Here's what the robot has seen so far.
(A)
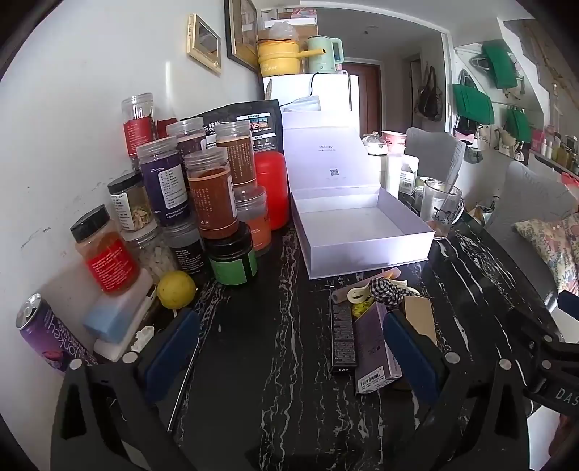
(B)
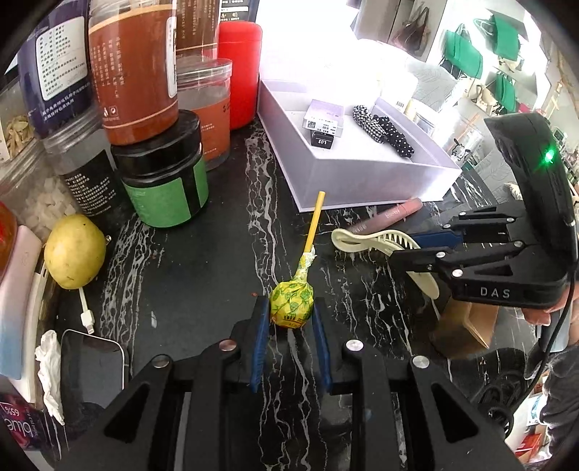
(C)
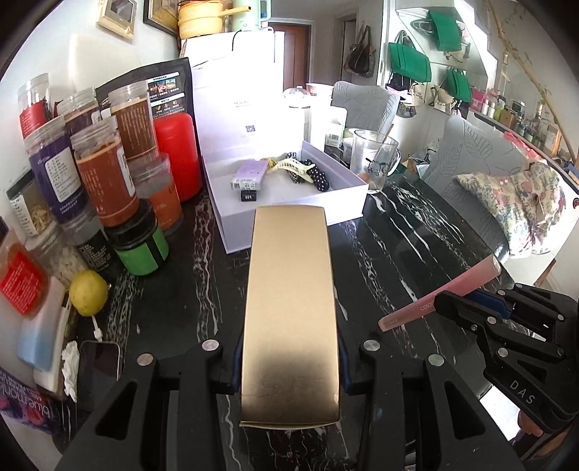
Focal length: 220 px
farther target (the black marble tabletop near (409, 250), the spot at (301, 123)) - The spot at (301, 123)
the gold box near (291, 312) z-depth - 82 millimetres
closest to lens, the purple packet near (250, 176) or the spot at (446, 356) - The spot at (446, 356)
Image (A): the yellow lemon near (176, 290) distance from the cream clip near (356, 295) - 230 millimetres
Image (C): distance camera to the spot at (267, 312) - 82 millimetres
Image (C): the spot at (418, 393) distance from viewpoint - 59 millimetres
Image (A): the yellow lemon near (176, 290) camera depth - 266 millimetres
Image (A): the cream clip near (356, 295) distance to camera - 248 millimetres
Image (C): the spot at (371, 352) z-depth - 72 millimetres
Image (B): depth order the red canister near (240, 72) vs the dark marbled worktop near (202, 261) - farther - The red canister
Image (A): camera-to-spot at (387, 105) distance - 2845 millimetres
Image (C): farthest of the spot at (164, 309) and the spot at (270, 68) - The spot at (270, 68)
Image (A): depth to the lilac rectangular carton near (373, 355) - 182 millimetres
